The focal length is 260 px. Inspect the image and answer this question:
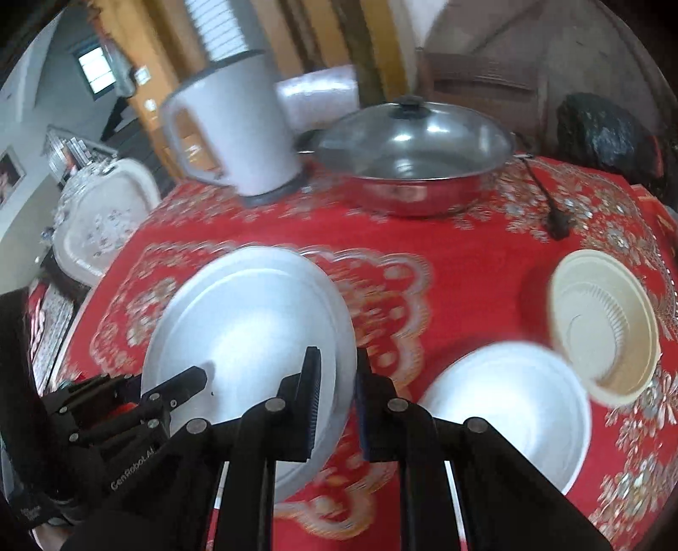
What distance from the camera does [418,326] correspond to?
0.718 ft

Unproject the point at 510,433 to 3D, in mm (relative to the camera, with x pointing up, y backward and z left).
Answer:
(-109, -140, -131)

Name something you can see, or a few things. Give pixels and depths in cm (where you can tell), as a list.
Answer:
- white bowl (508,402): 14.8 cm
- cream ribbed bowl (606,321)
- lidded steel pan (415,156): 34.5 cm
- white kettle (237,135): 30.8 cm

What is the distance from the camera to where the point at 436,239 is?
0.882 ft

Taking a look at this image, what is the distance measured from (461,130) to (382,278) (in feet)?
0.824

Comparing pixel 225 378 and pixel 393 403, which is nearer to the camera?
pixel 393 403

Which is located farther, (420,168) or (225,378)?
(420,168)

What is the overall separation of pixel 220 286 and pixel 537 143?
84.7 centimetres

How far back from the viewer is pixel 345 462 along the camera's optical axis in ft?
0.551

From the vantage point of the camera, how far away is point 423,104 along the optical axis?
9.67 inches

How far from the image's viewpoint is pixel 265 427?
68mm

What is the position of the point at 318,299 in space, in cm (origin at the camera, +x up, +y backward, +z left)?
(-0.6, -13.8, 0.9)

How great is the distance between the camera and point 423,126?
32.1 cm

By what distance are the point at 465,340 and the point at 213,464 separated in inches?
7.99

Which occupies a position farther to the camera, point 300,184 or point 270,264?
point 300,184

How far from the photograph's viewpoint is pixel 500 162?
0.204 metres

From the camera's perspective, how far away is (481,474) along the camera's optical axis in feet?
0.156

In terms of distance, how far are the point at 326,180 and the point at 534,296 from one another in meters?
0.338
